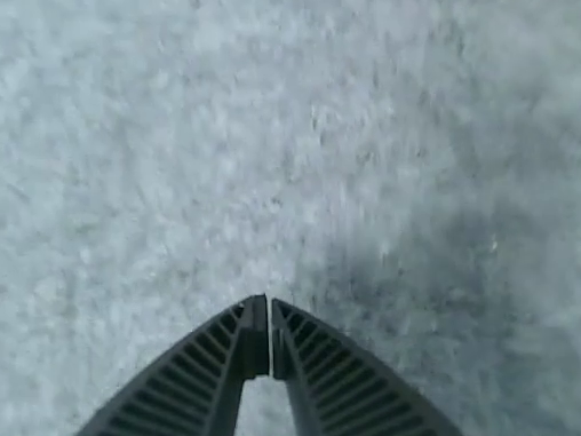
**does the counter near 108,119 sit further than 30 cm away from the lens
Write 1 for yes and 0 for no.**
0

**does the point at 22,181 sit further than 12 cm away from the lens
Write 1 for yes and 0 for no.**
1

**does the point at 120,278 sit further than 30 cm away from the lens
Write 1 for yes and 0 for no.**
0

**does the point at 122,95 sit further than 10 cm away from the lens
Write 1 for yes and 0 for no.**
1

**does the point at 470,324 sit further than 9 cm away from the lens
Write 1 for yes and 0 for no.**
1

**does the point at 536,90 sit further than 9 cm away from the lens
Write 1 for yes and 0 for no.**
1

